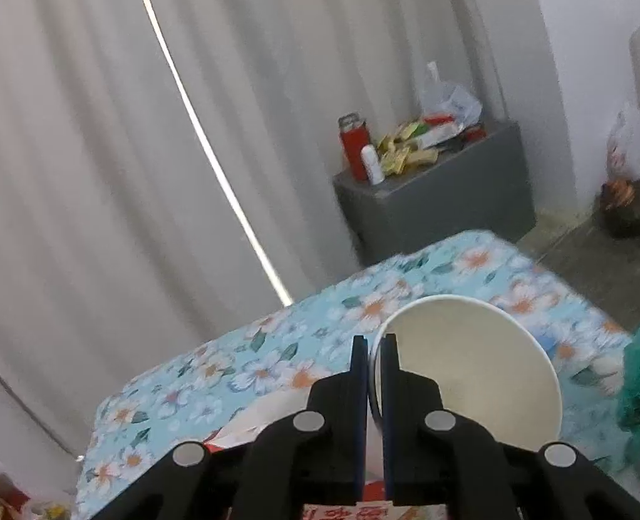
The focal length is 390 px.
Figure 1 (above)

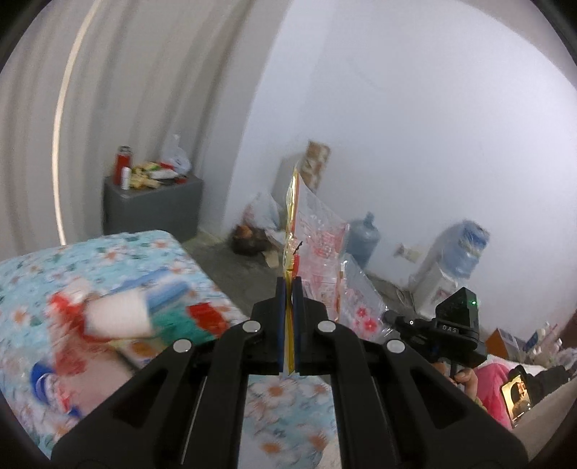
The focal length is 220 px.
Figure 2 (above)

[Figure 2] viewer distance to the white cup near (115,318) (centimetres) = 20
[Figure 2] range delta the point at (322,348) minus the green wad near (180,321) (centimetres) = -22
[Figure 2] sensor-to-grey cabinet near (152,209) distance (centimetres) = 95
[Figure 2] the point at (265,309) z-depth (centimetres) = 9
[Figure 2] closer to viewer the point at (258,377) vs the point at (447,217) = point at (258,377)
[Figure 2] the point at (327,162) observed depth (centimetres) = 161
